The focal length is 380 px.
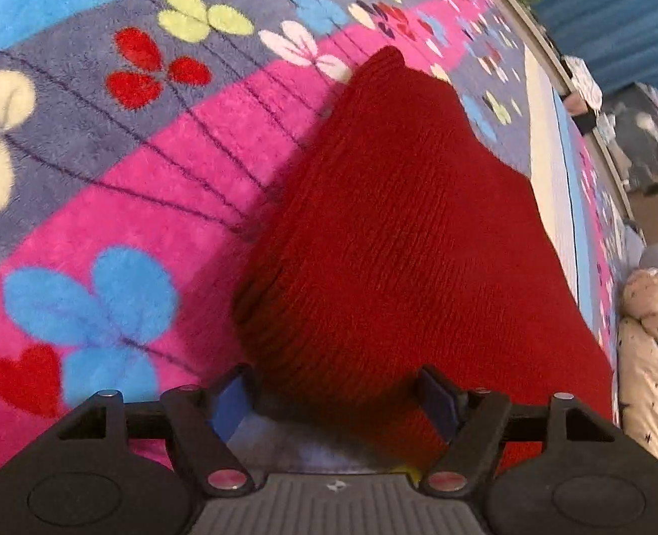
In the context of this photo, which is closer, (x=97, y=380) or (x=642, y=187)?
(x=97, y=380)

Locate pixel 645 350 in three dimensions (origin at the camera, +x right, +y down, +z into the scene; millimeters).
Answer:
(796, 200, 671)

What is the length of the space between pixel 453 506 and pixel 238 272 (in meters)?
0.137

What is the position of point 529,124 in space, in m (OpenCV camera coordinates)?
(0.398, -0.291, 0.632)

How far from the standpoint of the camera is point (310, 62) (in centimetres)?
24.4

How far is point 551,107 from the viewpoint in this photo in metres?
0.949

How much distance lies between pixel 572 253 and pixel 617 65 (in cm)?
220.7

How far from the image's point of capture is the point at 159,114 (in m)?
0.158

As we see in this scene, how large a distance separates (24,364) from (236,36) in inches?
8.57

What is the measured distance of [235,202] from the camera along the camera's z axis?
0.571 feet

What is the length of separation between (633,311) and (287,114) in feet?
3.494

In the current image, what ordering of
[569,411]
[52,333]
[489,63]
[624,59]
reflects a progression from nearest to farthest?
[569,411], [52,333], [489,63], [624,59]

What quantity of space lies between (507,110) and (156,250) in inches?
24.07

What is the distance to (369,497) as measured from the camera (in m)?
0.055

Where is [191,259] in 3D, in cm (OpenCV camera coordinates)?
(-5.9, -0.4, 15.3)

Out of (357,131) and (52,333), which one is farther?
(357,131)

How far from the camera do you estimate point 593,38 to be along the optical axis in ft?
5.259

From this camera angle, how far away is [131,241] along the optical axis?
0.137 m

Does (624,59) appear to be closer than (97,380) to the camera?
No

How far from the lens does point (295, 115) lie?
0.710ft

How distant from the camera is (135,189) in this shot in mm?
143

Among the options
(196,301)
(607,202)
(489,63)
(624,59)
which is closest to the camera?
(196,301)

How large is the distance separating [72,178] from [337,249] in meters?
0.122
